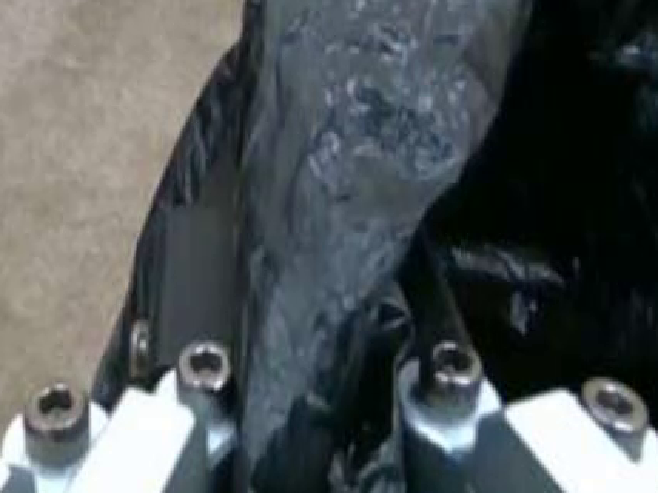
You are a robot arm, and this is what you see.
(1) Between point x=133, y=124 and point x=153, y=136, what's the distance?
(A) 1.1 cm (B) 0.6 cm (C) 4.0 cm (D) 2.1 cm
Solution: D
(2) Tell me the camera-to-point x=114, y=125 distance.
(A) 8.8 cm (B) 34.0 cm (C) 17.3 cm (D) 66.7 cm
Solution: D
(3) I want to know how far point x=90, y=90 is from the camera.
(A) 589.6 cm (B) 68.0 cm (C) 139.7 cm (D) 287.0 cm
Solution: B
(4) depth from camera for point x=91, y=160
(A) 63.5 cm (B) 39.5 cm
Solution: A
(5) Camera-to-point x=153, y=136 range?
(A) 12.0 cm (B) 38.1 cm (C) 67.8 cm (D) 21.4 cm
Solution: C
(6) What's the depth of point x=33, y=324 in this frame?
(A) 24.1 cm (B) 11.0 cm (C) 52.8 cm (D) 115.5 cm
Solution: C
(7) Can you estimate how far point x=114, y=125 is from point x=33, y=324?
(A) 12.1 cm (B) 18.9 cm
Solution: B
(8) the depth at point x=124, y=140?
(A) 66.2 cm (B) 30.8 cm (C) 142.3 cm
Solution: A
